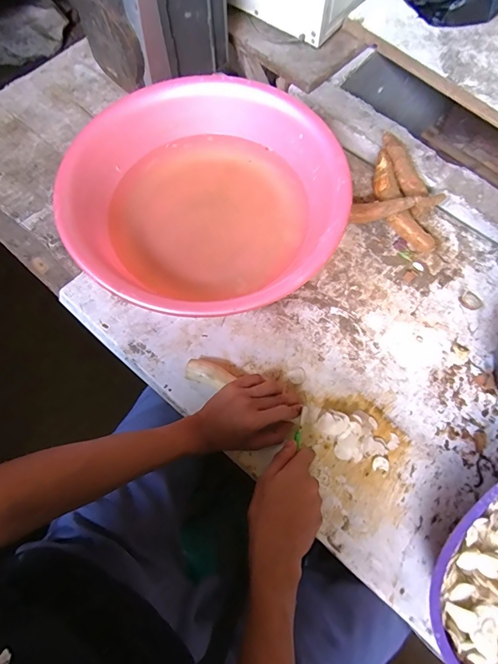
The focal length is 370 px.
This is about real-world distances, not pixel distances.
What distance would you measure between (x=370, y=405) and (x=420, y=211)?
0.34 meters

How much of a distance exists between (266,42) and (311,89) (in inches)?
5.69

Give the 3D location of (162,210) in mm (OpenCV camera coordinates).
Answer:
(-144, -204, 625)

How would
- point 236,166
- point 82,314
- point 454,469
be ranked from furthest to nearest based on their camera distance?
point 236,166
point 82,314
point 454,469

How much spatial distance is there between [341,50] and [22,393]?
1225mm

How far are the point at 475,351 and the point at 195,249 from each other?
46.8cm

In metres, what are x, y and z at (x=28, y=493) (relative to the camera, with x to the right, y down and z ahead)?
(-0.185, 0.136, 0.313)

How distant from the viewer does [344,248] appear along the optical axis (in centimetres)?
63.0

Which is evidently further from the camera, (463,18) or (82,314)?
(463,18)

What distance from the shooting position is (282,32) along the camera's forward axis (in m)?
0.78

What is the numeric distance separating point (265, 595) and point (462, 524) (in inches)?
9.59

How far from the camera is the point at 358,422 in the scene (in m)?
0.51

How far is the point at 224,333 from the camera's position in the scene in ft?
1.89

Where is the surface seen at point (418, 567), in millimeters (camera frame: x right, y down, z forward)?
(213, 296, 469)

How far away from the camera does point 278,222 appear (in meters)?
0.61

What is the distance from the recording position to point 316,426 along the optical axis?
20.65 inches

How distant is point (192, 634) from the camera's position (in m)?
0.41

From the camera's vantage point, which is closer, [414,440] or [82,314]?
[414,440]

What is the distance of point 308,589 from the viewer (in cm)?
51.1

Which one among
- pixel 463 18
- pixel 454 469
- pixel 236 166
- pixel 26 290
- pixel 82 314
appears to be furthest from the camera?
pixel 26 290

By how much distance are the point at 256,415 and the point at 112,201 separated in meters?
0.42

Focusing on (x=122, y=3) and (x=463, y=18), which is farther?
(x=463, y=18)

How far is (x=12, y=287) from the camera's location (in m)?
1.24
